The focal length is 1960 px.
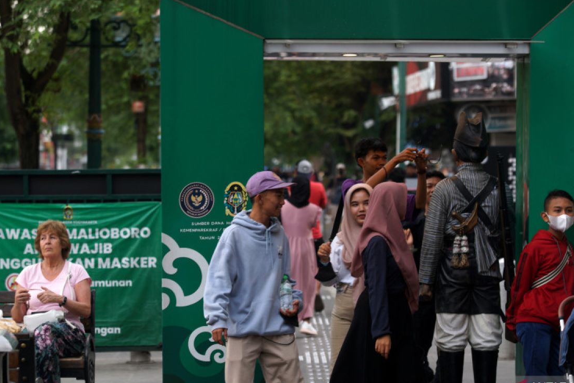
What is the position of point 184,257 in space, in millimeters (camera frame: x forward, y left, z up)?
(14617, 765, -493)

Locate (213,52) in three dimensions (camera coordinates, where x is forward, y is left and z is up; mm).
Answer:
(14545, 544, 1029)

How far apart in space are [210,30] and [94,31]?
15.8m

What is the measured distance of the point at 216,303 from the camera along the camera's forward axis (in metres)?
11.8

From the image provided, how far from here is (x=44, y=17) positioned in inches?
1040

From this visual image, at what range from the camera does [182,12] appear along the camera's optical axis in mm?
14490

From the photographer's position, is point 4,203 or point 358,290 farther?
point 4,203

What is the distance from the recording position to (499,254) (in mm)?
13822

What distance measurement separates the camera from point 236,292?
12.2 meters

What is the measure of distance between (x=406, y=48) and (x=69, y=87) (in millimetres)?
29077

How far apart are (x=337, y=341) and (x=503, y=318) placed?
120 centimetres

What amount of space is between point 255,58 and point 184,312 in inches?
78.1

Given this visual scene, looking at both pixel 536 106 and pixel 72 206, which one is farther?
pixel 72 206

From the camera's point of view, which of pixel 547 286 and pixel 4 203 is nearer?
pixel 547 286

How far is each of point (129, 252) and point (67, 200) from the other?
0.91 metres

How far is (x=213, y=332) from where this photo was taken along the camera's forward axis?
11633 millimetres

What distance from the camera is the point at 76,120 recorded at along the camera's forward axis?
60182mm

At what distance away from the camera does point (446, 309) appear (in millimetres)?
13587

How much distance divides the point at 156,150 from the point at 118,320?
165ft

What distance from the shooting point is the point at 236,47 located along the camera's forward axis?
14522 millimetres

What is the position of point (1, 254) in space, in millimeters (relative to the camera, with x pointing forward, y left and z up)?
(19702, 2874, -638)
